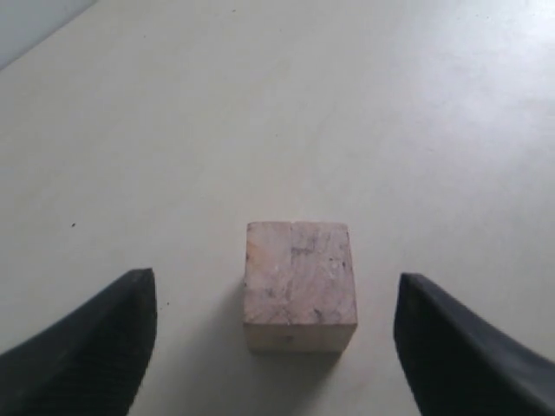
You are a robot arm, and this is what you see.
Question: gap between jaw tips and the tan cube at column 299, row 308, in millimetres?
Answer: 28 millimetres.

